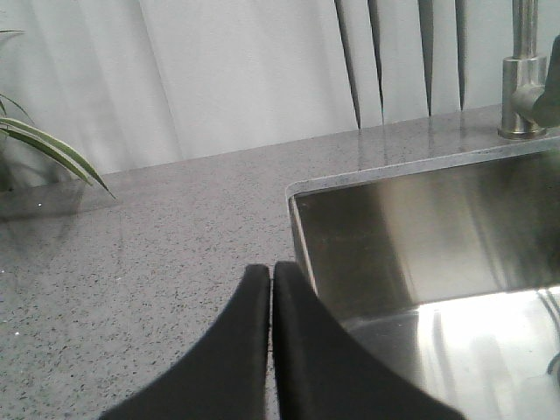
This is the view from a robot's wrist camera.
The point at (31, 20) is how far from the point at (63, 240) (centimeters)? 32.5cm
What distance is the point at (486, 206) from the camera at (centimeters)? 49.8cm
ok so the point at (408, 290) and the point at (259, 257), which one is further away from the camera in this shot the point at (408, 290)
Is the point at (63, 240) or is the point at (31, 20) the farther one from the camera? the point at (31, 20)
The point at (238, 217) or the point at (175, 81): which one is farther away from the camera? the point at (175, 81)
